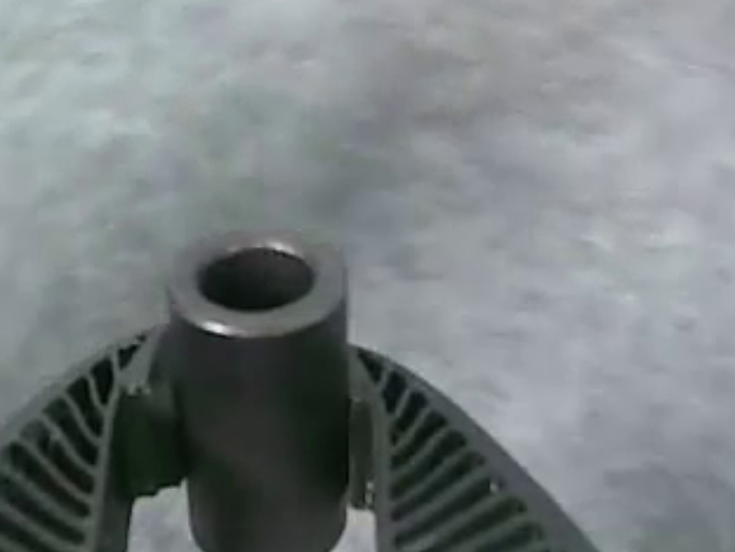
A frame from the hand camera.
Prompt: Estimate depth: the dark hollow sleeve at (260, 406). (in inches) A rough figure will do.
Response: The estimated depth of the dark hollow sleeve at (260, 406) from the camera is 5 in.

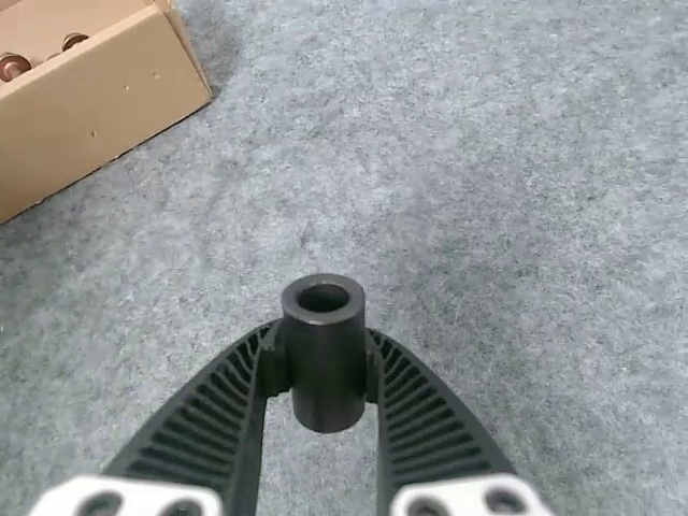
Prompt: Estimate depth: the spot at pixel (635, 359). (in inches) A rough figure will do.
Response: The estimated depth of the spot at pixel (635, 359) from the camera is 8 in.

